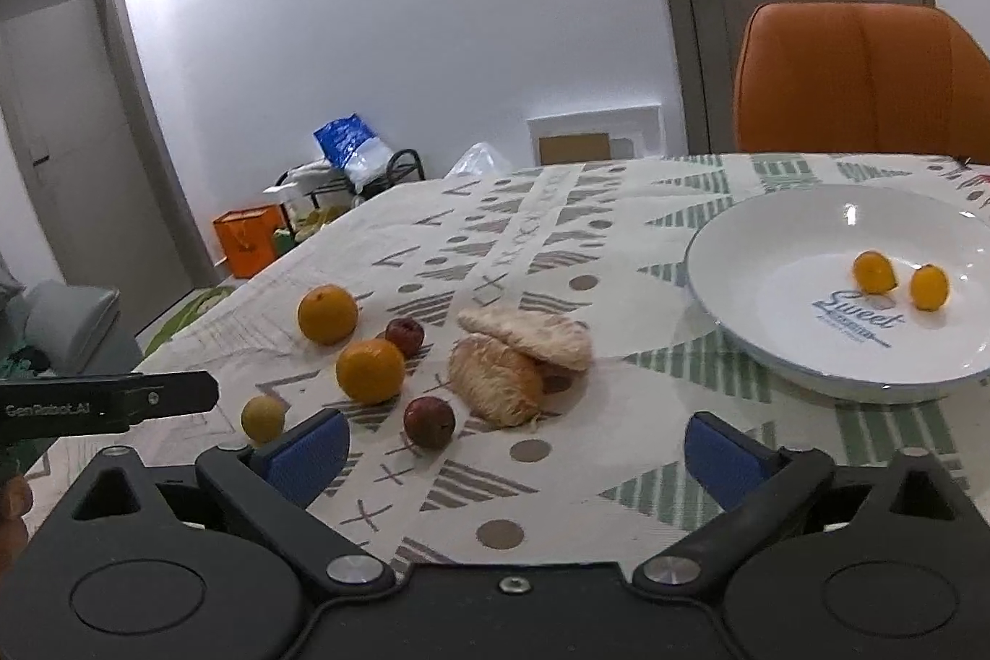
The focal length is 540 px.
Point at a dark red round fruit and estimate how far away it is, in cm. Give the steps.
Location: (428, 419)
Opposite edges: (429, 396), (429, 449)
Size in pixels = 449 − 396 = 53 px
Physical size ≈ 2.5 cm
Distance from the camera = focal length × physical size / size in pixels = 540 × 2.5 / 53 = 25.5 cm
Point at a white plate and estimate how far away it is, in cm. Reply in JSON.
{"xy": [770, 266], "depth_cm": 30.4}
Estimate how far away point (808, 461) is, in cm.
7.9
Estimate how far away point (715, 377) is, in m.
0.25
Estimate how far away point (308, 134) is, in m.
2.15
